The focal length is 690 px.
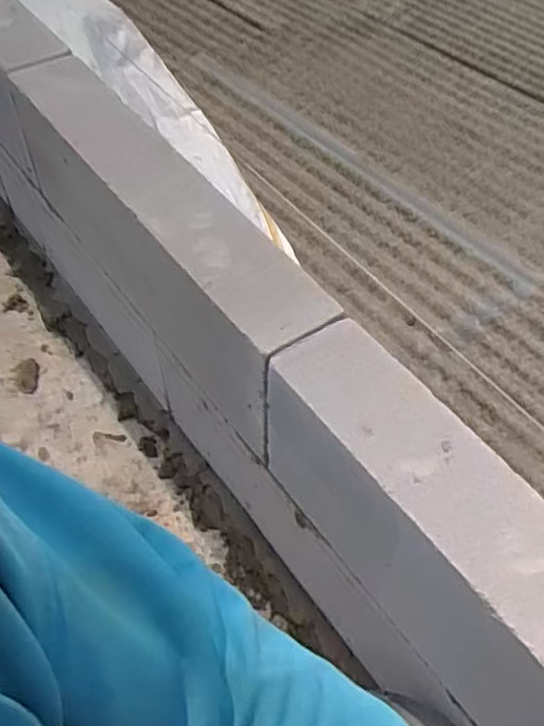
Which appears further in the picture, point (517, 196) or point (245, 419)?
point (517, 196)

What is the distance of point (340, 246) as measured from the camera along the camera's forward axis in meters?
1.95

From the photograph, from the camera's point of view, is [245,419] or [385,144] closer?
[245,419]

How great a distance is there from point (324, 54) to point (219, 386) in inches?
90.96

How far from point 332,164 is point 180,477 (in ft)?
4.90

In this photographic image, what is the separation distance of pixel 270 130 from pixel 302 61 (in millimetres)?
544

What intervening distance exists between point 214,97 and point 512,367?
1.44m

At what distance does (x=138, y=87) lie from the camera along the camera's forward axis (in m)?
2.34

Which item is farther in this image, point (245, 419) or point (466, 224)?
point (466, 224)

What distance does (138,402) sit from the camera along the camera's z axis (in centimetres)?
108.0

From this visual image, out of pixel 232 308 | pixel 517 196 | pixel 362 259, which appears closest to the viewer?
pixel 232 308

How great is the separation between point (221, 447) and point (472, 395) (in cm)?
84.8

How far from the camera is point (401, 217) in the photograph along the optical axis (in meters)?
2.02

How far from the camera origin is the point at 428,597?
66.6 cm

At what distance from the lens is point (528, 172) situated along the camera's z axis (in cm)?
219.3

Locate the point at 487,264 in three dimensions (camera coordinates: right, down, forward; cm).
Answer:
(59.3, -27.1, 189.7)

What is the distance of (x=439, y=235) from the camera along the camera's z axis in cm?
196.7

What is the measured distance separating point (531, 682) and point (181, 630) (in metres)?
0.45

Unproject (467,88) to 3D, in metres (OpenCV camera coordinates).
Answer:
(0.746, -1.046, 2.647)

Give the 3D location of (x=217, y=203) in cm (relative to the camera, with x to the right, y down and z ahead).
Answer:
(-6.1, -17.8, 77.9)

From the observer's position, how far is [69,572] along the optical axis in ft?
0.96

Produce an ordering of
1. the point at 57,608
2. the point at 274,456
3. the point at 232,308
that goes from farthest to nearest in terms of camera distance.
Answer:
the point at 274,456
the point at 232,308
the point at 57,608

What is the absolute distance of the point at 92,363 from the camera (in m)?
1.15
